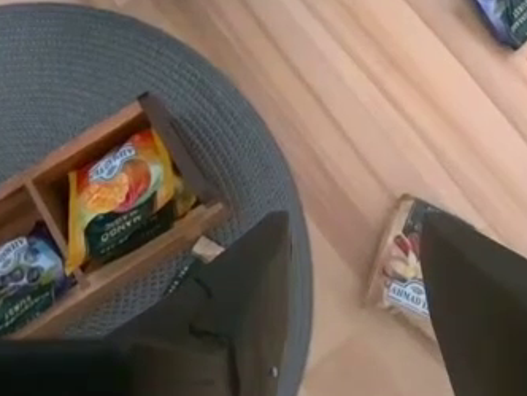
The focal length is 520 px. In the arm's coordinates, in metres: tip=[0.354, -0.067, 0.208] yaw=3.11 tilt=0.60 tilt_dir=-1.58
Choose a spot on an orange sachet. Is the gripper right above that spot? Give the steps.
Orange sachet: pixel (123, 194)
Going straight down, the gripper lands at: (332, 260)
Offset right in the image: about -0.111 m
Offset up in the image: about 0.032 m
Image right, in the arm's axes = (cos(yaw), sin(yaw)) = (cos(3.11), sin(3.11)) = (-1.000, 0.032)
Image up, in the arm's axes = (-sin(yaw), cos(yaw)) = (-0.032, -1.000)
Move = offset right * image right + offset up * image up = -0.111 * (-1.000, 0.032) + 0.032 * (-0.032, -1.000) = (0.110, -0.036) m
New position = tip + move = (0.354, -0.067) + (0.110, -0.036) = (0.464, -0.103) m
Distance to move = sqrt(0.110^2 + (-0.036)^2) = 0.116 m
Lined up (within 0.02 m)? 0.116 >= 0.02, so no
